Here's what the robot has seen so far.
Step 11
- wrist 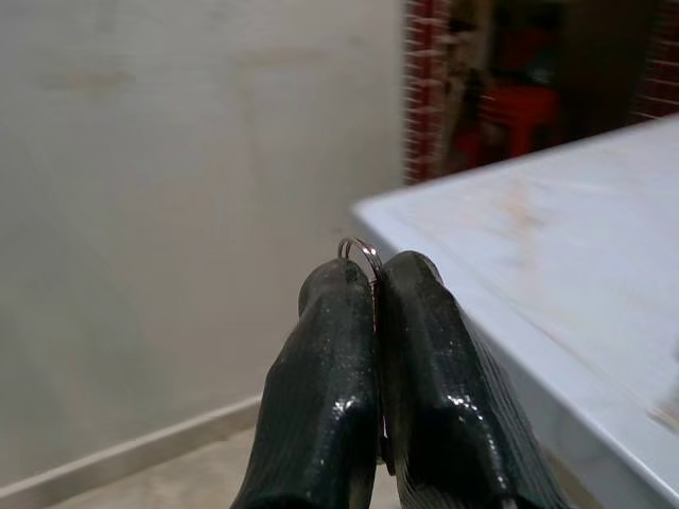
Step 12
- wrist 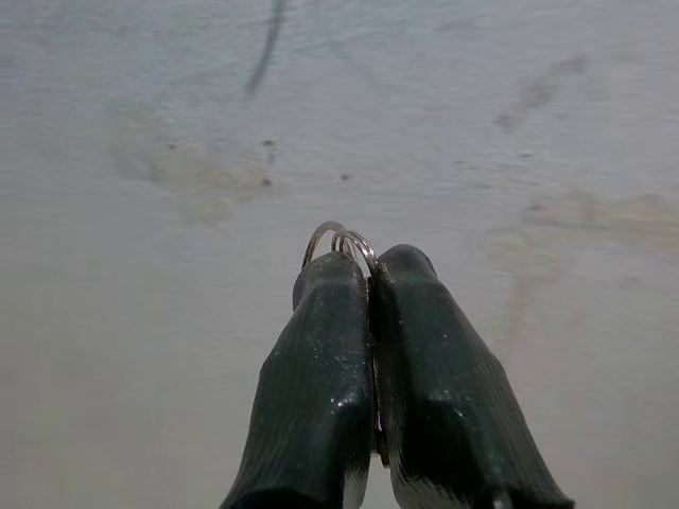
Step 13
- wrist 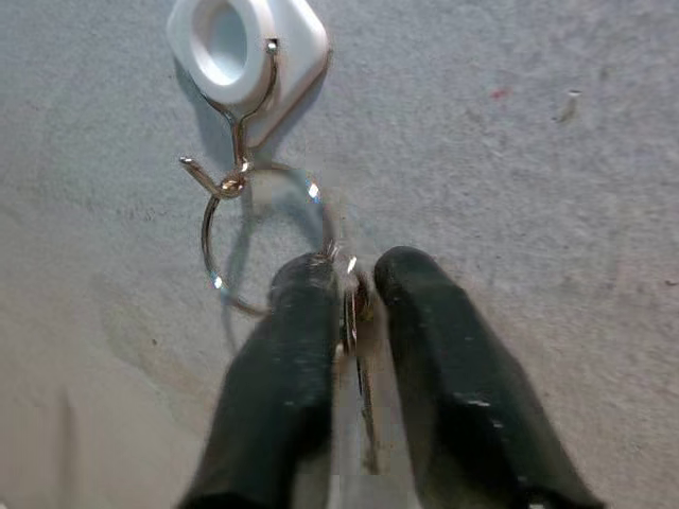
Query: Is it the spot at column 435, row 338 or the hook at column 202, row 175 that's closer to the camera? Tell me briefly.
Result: I'd say the spot at column 435, row 338.
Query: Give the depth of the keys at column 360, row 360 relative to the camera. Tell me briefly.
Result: I'd say 123 mm.
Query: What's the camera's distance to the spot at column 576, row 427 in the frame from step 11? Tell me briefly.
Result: The depth is 189 mm.
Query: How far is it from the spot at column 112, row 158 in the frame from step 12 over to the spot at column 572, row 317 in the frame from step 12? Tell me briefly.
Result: approx 328 mm
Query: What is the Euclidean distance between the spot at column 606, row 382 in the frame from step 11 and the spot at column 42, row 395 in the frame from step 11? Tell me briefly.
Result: Around 926 mm.
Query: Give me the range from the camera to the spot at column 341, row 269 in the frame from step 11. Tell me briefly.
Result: 86 mm.
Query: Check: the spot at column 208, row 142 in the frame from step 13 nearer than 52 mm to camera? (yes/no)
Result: No.
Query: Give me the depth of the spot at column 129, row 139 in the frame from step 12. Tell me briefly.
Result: Roughly 287 mm from the viewpoint.
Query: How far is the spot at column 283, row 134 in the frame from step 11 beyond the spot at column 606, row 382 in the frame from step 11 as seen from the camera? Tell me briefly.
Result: 598 mm more distance.
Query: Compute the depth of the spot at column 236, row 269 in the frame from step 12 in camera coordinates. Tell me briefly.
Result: Its depth is about 314 mm.
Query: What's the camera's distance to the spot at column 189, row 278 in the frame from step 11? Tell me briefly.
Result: 821 mm or so.
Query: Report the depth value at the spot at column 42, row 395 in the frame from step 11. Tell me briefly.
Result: Somewhere near 800 mm.
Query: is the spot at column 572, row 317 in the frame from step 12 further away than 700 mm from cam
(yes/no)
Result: No.
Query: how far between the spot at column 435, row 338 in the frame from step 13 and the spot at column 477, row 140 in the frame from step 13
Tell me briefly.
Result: I'd say 44 mm.
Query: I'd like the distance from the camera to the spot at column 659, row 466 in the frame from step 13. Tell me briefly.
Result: Close to 97 mm.
